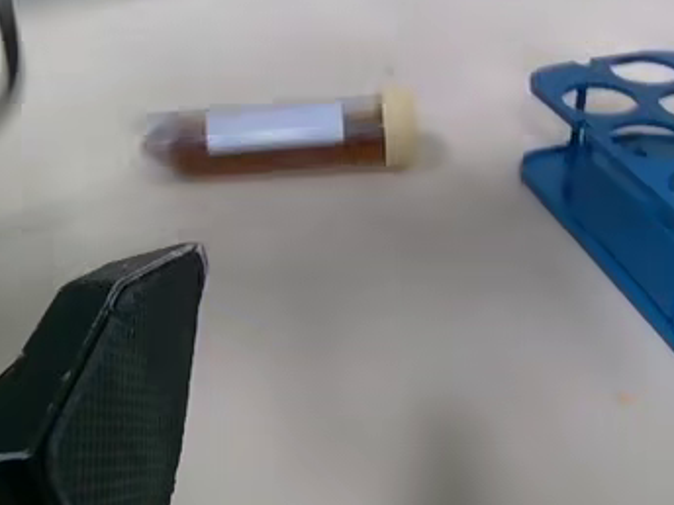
Prompt: Tell me how far into the scene the dark brown labelled tube at pixel (285,130) sits, measured from the camera. Use m.
Response: 0.314 metres

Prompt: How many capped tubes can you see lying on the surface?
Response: There is one capped tube lying on the surface.

Prompt: What distance is the spot at pixel (304,202) from the camera at (m)?
Response: 0.310 metres

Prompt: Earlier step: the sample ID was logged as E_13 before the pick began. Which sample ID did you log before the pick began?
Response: The sample ID I logged was E_13.

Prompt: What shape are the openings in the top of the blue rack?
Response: Round holes

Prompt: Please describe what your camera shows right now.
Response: A tube with brown contents, a pale label and a cream cap lies on its side on a whitish surface. Part of a blue rack with holes is at the right edge. A dark gripper finger with a textured face reaches in from the lower left.

